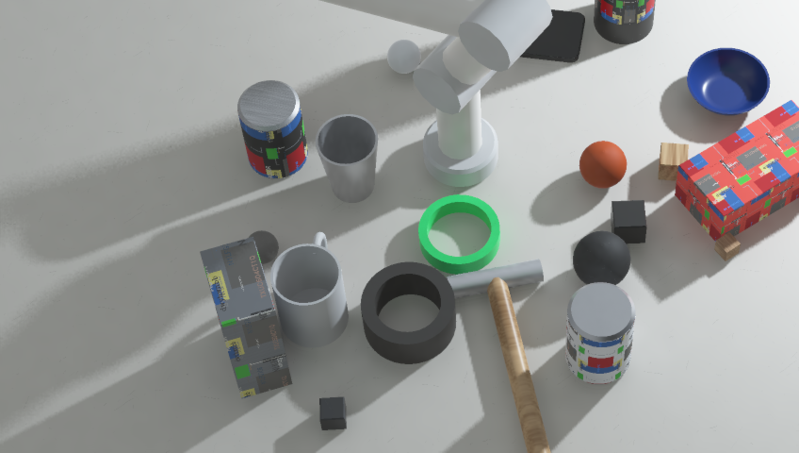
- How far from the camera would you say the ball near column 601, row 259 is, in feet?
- 6.9 feet.
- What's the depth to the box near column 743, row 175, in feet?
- 7.0 feet.
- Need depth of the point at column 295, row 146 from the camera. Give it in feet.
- 7.2 feet.
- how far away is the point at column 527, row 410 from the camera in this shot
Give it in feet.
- 6.7 feet.
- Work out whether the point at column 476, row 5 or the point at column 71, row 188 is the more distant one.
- The point at column 71, row 188.
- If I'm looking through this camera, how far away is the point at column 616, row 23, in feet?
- 7.5 feet.
